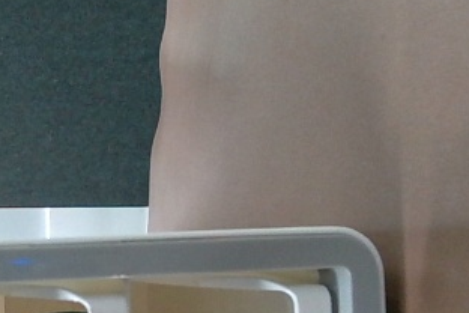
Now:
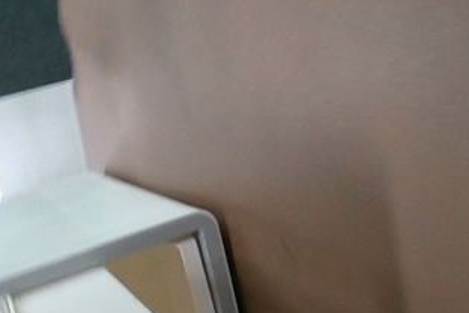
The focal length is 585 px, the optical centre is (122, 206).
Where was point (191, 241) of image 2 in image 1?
[319, 292]
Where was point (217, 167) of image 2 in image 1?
[402, 151]
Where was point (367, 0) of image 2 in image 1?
out of view
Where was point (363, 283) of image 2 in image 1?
out of view
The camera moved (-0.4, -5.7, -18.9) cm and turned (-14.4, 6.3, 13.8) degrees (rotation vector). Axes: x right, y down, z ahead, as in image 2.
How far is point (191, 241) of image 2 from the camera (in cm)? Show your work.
Same point in image 1: (319, 292)
Lens distortion: small
With the camera's turn undone = (319, 292) rotated by (14.4, -6.3, -13.8) degrees = (247, 104)
Disparity in y = 104 - 241 = -137 px
Pixels from centre = 104 - 206 = -102 px
Depth = (focal length * move down - pixels from centre * move ahead) / disparity = (585 * (-5.7) - (-102) * (-18.9)) / (-137) = (-3334.5 - 1927.8) / (-137) = -5262.3 / (-137) = 38.4 cm
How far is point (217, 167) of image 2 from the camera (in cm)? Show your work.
Same point in image 1: (402, 151)
Lens distortion: small
With the camera's turn undone = (402, 151) rotated by (14.4, -6.3, -13.8) degrees = (304, -58)
Disparity in y = -58 - 167 = -225 px
Pixels from centre = -58 - 206 = -264 px
Depth = (focal length * move down - pixels from centre * move ahead) / disparity = (585 * (-5.7) - (-264) * (-18.9)) / (-225) = (-3334.5 - 4989.6) / (-225) = -8324.1 / (-225) = 37.0 cm
